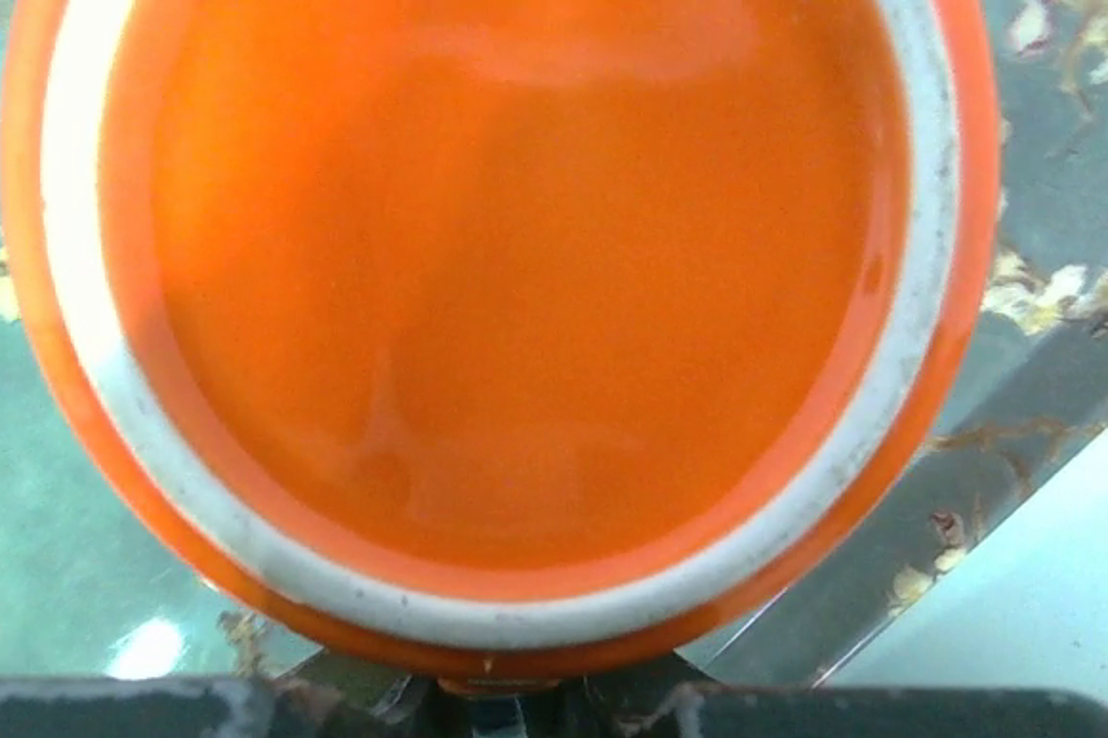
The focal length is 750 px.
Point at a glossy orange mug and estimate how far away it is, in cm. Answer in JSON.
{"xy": [504, 332], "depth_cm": 8.5}
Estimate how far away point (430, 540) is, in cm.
8.4
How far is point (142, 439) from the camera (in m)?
0.075
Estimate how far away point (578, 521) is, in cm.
8.5
